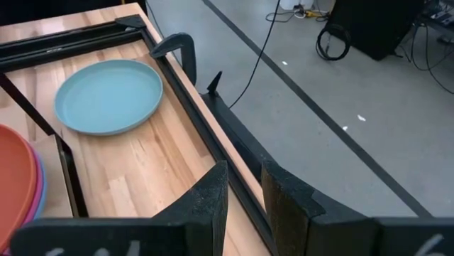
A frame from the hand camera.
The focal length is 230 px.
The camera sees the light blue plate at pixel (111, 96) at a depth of 432 millimeters.
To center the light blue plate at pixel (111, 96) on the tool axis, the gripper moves 225 millimeters to the left and 39 millimeters down.
